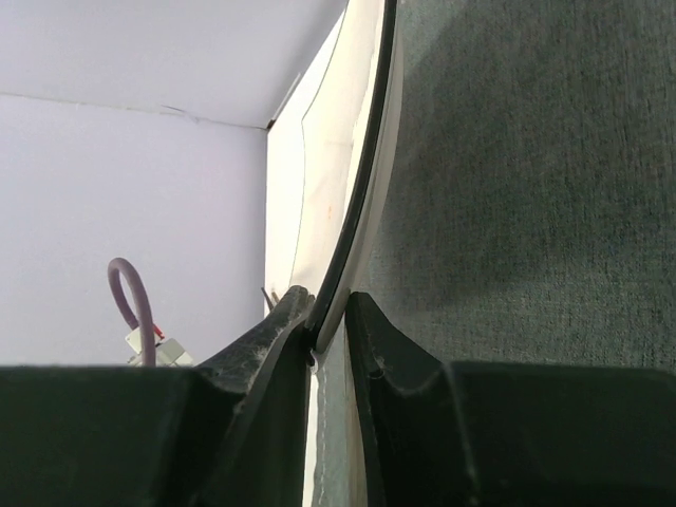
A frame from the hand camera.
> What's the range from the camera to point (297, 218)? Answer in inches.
Somewhere near 22.2 inches.
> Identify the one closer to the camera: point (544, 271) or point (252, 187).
Point (544, 271), it seems.
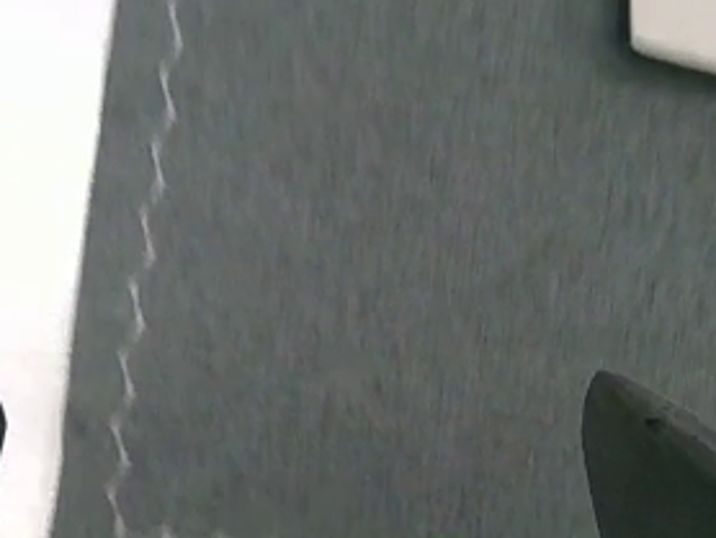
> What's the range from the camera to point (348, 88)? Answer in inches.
Somewhere near 13.2 inches.
